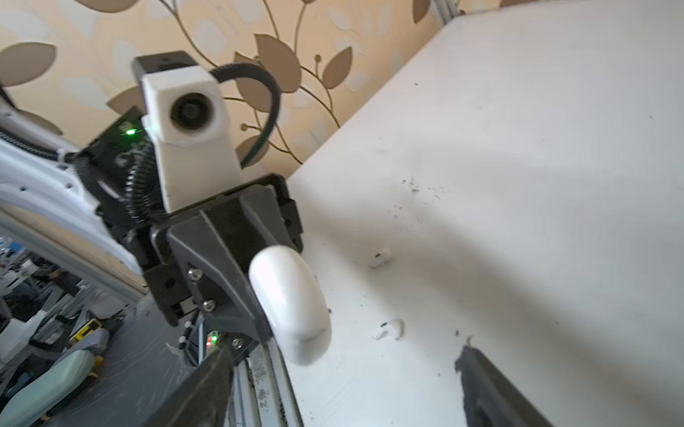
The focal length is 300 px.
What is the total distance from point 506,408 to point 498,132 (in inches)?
15.69

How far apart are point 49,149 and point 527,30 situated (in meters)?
0.703

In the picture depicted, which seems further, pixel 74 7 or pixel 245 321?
pixel 74 7

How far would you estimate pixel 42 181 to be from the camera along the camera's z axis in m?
0.300

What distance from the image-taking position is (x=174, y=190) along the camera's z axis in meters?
0.183

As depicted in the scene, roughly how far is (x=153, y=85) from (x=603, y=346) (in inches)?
12.48

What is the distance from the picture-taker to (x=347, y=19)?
69.4 centimetres

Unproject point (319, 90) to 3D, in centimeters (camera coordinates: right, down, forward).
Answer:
(-5.4, -28.7, 72.8)

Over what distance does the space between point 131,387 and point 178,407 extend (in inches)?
23.15

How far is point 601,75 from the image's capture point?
1.173 ft

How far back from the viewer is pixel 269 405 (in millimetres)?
345

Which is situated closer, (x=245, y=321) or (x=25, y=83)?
(x=245, y=321)

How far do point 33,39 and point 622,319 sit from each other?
842 mm

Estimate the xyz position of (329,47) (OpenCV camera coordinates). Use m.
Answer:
(-0.029, -0.374, 0.701)

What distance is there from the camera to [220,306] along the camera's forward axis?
0.182 m

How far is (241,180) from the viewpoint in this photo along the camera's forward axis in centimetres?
21.3

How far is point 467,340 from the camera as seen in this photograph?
26.9 centimetres

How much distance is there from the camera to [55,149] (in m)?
0.314

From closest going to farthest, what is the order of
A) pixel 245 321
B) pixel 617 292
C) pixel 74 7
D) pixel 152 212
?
pixel 245 321 < pixel 152 212 < pixel 617 292 < pixel 74 7

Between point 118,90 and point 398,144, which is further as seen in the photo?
point 118,90

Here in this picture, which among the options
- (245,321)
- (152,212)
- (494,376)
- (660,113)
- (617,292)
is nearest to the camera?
(494,376)

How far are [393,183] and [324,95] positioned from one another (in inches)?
15.12

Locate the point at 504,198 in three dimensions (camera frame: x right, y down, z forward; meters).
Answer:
(0.181, -0.016, 0.333)
